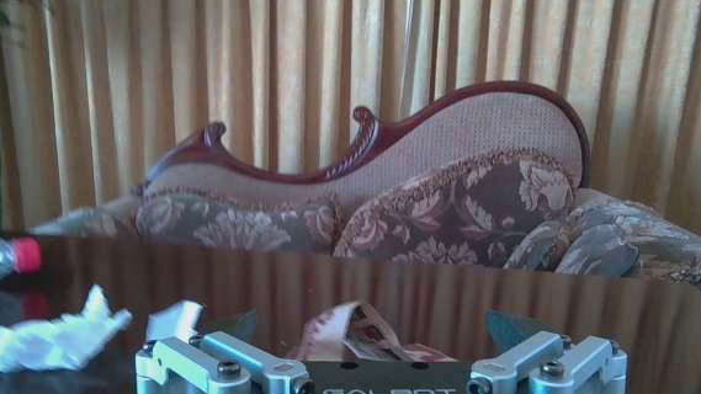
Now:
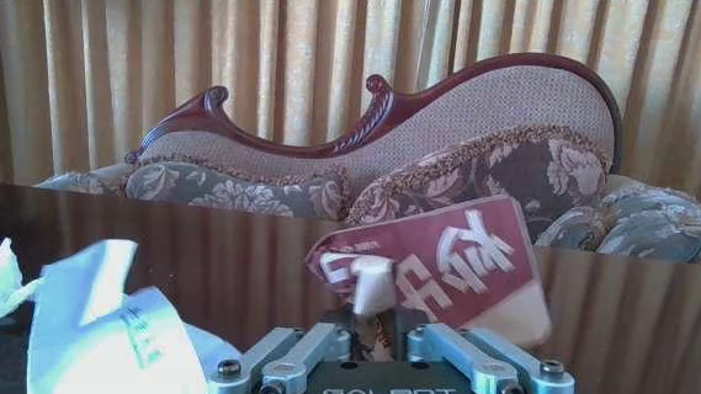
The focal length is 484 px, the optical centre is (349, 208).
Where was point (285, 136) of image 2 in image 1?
[280, 164]
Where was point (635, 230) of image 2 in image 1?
[589, 243]
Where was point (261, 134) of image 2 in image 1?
[258, 164]
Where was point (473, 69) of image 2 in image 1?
[450, 97]
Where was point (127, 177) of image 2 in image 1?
[136, 211]
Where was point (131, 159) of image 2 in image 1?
[137, 193]
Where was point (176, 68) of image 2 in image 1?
[175, 103]
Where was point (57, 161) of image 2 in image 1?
[64, 197]
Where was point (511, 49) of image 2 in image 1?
[487, 75]
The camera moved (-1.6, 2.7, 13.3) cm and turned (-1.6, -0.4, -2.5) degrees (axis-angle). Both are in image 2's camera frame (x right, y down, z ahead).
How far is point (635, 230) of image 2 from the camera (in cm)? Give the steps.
In image 1: (589, 243)
Lens distortion: small
With the camera's turn undone = (589, 243) rotated by (1.6, 0.4, 2.5) degrees = (591, 240)
Shift in x = 591 - 635 = -44 px
Pixels from centre = 591 - 349 = 242 px
Depth = (focal length × move right - pixels from centre × move ahead) / shift = (484 × (-1.6) - 242 × 13.3) / (-44) = (-774.4 - 3218.6) / (-44) = -3993 / (-44) = 90.8 cm
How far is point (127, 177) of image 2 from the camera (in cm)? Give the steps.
In image 1: (136, 211)
Lens distortion: small
With the camera's turn undone = (136, 211) rotated by (1.6, 0.4, 2.5) degrees = (140, 188)
Shift in x = 140 - 127 = 13 px
Pixels from centre = 140 - 349 = -209 px
Depth = (focal length × move right - pixels from centre × move ahead) / shift = (484 × (-1.6) - (-209) × 13.3) / 13 = (-774.4 - (-2779.7)) / 13 = 2005.3 / 13 = 154.3 cm
